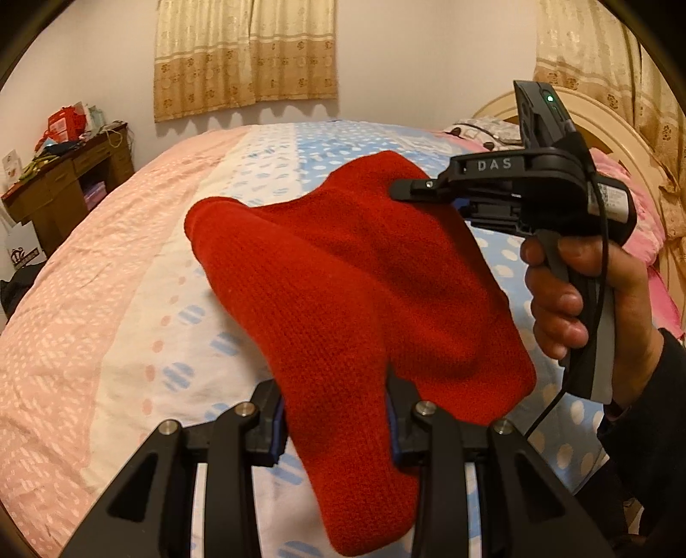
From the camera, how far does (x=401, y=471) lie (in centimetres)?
7.2

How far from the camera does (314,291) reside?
4.09 inches

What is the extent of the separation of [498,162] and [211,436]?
16.7 centimetres

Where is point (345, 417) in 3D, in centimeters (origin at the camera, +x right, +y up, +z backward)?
(0.3, -4.3, -8.4)

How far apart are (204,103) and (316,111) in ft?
2.998

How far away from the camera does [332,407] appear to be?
3.36 inches

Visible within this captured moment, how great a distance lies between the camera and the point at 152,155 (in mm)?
1665

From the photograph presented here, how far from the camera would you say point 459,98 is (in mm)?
1491

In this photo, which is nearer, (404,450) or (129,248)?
(404,450)

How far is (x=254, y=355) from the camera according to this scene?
213 millimetres

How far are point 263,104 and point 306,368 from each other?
7.350 feet

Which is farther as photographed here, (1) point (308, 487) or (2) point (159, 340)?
(2) point (159, 340)

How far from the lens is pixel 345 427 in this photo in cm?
8.3

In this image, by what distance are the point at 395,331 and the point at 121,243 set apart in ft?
1.413

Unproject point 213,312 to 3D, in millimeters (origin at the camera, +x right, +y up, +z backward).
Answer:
(-122, -19, -243)

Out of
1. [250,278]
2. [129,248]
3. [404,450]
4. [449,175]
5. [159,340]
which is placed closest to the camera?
[404,450]

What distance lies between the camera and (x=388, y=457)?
0.075 metres

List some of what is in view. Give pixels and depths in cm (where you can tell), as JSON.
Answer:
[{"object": "red knitted garment", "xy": [352, 292], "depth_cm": 11.0}, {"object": "bed", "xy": [107, 301]}]
